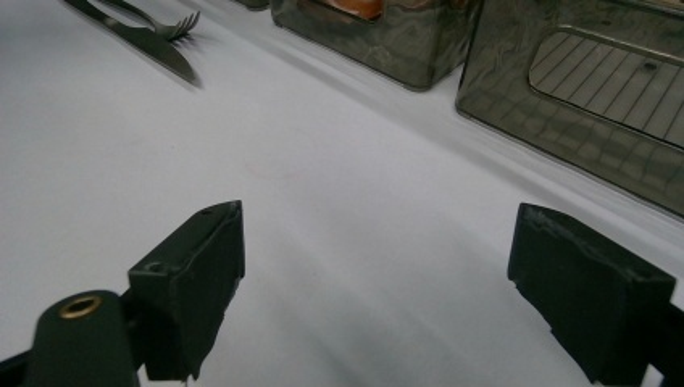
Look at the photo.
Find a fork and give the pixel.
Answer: (165, 24)
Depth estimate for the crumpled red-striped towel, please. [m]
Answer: I can't find the crumpled red-striped towel in this picture.
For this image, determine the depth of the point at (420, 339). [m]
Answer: It's roughly 0.121 meters from the lens.
